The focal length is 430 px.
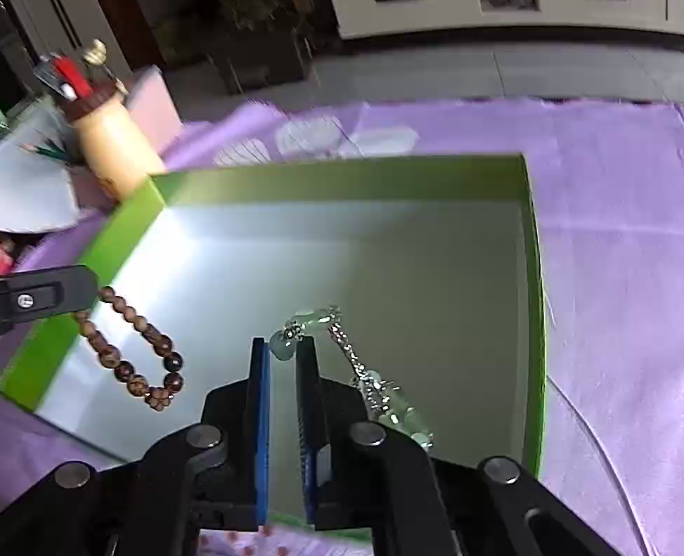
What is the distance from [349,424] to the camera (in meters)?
0.091

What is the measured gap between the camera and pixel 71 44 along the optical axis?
6.943 feet

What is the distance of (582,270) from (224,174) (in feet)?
0.832

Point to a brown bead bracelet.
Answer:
(137, 346)

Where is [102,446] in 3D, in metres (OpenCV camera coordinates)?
(-0.150, 0.114, 0.235)

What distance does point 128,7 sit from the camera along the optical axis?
6.744ft

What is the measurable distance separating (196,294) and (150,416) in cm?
10.2

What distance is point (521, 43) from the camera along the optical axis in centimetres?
147.5

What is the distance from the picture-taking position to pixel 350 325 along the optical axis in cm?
26.6

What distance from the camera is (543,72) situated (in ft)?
4.275

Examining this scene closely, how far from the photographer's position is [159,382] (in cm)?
26.4

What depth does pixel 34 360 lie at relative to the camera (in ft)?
0.712

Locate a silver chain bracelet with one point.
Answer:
[373, 382]

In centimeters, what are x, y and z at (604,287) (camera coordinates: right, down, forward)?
(16.9, 0.9, 24.0)

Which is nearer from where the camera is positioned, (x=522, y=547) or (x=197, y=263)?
(x=522, y=547)

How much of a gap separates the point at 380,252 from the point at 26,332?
1.073 ft

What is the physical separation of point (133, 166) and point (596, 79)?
150.3 cm

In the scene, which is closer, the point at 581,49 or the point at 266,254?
the point at 266,254

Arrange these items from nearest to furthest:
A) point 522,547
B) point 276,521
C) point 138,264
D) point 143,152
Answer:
point 522,547
point 276,521
point 138,264
point 143,152
